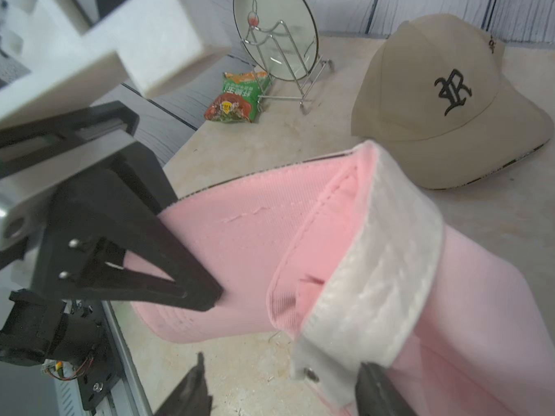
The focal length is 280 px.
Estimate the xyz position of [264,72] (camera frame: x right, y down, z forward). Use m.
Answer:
(-0.026, -0.267, 0.587)

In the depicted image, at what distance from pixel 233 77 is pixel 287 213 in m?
0.568

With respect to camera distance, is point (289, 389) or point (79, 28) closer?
point (79, 28)

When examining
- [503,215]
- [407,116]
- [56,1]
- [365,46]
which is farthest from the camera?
[365,46]

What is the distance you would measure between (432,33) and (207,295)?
37.5 cm

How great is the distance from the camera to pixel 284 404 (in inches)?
11.69

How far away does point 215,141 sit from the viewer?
61.5cm

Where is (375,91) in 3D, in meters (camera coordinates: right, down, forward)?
(0.132, -0.146, 0.369)

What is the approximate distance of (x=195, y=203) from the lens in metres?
0.122

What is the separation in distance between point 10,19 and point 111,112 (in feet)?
0.135

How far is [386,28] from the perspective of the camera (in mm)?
538

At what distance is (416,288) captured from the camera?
80 mm

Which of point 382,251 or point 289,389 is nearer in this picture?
point 382,251

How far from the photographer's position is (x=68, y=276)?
12.5 centimetres

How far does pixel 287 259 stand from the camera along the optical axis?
4.67 inches

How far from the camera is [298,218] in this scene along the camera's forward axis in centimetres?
11.1

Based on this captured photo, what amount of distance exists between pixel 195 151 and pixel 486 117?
53.3 centimetres

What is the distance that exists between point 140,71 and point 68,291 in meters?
0.101

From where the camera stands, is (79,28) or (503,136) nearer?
(79,28)

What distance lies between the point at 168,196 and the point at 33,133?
0.052 metres

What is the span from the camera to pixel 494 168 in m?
0.301

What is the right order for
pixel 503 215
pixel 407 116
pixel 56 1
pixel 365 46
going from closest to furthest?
1. pixel 56 1
2. pixel 503 215
3. pixel 407 116
4. pixel 365 46

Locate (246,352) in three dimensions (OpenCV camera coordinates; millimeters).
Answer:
(-39, 171, 346)
